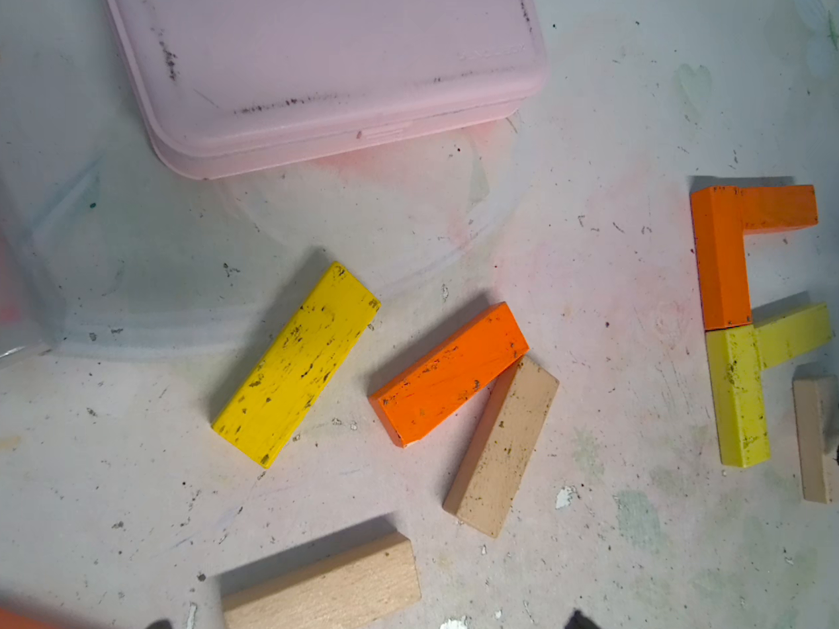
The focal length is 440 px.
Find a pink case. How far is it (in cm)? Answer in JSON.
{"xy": [296, 55], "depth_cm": 18.3}
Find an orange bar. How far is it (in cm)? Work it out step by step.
Position in the image: (715, 211)
Edges: (697, 260), (744, 255)
Span in the image = √((744 - 697)² + (260 - 255)²) = 47 px
Physical span ≈ 3.1 cm
Depth = focal length × physical span / span in the image = 440 × 3.1 / 47 = 29.0 cm
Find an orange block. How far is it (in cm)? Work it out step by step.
Position in the image: (464, 364)
Edges: (433, 350), (469, 398)
Span in the image = √((469 - 433)² + (398 - 350)²) = 60 px
Physical span ≈ 3.0 cm
Depth = focal length × physical span / span in the image = 440 × 3.0 / 60 = 22.0 cm
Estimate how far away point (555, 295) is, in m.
0.264
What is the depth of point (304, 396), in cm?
19.8
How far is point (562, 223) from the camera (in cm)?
26.7
